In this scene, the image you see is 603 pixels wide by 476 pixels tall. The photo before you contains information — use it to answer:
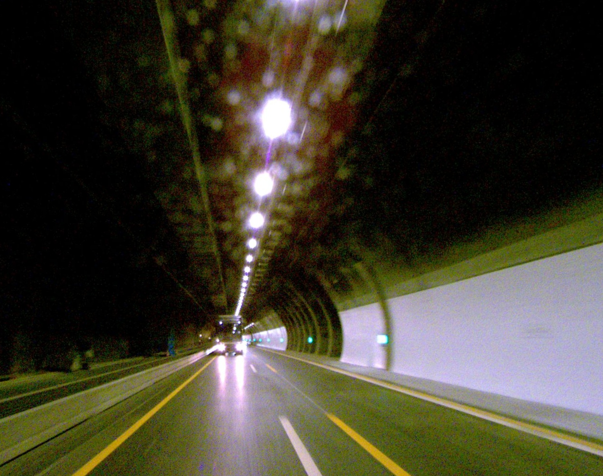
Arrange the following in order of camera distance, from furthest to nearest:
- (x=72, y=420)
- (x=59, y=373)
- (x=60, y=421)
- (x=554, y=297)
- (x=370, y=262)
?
(x=59, y=373) > (x=370, y=262) > (x=554, y=297) > (x=72, y=420) > (x=60, y=421)

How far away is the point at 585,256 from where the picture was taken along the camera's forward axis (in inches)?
342

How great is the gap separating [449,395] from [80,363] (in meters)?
18.5

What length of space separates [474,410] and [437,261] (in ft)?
17.2

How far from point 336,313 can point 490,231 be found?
19932mm

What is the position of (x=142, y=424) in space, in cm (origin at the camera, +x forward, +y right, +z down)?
(764, -309, 356)

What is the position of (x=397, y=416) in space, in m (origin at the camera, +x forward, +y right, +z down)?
(8.80, 1.98, 3.63)

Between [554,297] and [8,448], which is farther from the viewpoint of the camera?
[554,297]

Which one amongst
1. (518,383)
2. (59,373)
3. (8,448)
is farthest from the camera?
(59,373)

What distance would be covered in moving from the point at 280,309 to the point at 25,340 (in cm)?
3323

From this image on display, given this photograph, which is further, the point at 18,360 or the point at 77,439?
the point at 18,360

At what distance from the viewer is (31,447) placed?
5.25 m

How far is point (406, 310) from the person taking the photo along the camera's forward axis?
16.9 metres

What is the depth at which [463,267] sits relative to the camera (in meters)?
12.4

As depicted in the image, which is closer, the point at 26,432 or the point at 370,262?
the point at 26,432

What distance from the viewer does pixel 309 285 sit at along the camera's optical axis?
98.9 ft

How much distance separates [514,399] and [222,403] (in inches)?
267

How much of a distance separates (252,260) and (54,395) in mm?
21154

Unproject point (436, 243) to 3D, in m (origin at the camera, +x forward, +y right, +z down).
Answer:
(13.05, 3.62, 0.26)

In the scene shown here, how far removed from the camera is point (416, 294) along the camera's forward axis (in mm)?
15712

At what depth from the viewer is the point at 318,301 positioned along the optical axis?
34.2 metres

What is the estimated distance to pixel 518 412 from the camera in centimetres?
908

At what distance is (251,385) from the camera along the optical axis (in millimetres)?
14605
